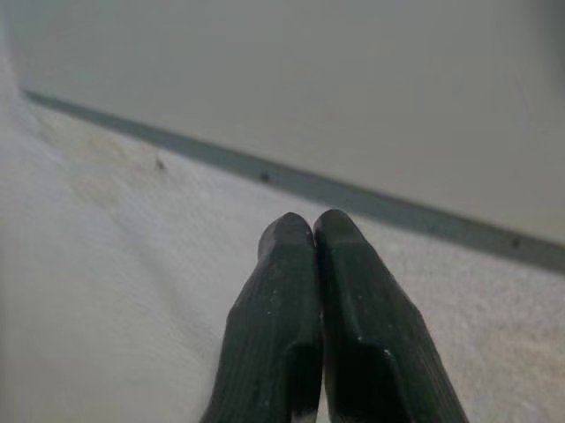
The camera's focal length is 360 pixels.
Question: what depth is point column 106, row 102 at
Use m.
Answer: About 0.17 m

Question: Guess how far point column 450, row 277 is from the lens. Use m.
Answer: About 0.12 m

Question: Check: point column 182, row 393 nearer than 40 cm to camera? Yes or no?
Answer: Yes

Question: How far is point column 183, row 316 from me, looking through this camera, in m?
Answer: About 0.21 m

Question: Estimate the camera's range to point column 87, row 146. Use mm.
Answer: About 190 mm

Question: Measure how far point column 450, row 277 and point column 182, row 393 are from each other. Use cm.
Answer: About 21 cm

